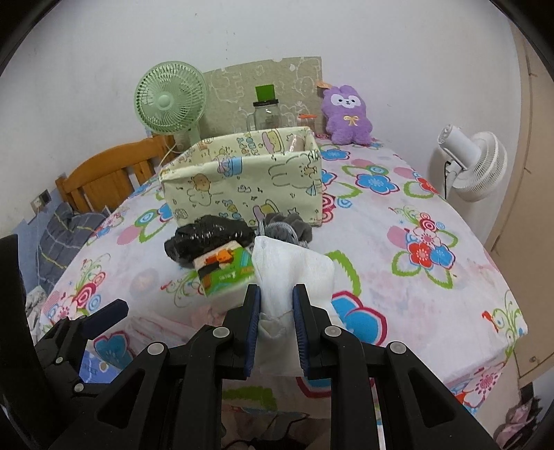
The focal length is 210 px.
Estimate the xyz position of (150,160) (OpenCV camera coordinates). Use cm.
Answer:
(-51.4, -31.8, 73.1)

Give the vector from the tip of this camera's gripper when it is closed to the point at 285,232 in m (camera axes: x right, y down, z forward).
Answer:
(0.009, -0.041, 0.080)

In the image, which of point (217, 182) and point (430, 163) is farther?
point (430, 163)

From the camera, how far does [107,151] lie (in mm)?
673

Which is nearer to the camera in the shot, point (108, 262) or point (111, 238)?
point (108, 262)

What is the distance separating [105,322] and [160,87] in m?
0.535

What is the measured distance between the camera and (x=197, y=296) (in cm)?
20.4

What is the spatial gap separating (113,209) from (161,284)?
982mm

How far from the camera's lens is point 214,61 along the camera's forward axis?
507 mm

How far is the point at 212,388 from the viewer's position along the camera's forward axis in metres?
0.048

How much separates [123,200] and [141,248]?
79.7cm

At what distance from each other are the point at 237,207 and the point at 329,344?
0.677 ft

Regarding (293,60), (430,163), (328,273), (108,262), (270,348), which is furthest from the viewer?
(430,163)

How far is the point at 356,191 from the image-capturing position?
32.5 cm

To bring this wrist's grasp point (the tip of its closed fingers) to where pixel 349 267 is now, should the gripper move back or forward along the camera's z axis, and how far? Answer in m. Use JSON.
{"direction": "forward", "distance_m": 0.079}

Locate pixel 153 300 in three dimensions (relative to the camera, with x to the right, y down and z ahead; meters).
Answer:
(-0.136, 0.071, 0.202)

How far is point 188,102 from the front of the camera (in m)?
0.428

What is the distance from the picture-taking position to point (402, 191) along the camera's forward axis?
312mm

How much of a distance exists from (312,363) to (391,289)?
150 mm

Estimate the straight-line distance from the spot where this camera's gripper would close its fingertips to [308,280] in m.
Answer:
0.023

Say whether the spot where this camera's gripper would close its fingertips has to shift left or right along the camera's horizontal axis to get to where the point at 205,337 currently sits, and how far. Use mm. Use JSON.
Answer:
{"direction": "left", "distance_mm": 27}

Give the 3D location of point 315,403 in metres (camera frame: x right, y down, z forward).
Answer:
(0.028, 0.116, 0.114)

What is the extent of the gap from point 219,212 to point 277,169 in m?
0.093

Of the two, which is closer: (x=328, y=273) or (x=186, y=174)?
(x=328, y=273)

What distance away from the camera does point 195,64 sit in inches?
20.09

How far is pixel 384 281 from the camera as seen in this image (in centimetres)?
18.7

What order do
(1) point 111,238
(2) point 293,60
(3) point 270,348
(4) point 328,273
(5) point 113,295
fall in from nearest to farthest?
(3) point 270,348 → (4) point 328,273 → (5) point 113,295 → (1) point 111,238 → (2) point 293,60
